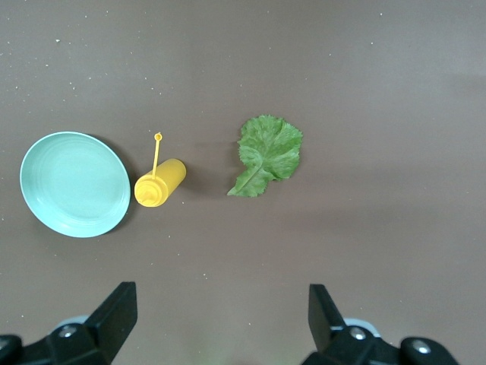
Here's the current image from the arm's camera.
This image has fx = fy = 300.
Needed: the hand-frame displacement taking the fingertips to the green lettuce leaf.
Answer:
6.0 centimetres to the right / 9.1 centimetres up / 37.5 centimetres forward
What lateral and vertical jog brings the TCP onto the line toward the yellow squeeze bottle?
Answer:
10.7 centimetres to the left / 3.1 centimetres up
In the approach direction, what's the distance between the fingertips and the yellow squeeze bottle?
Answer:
around 24.6 centimetres
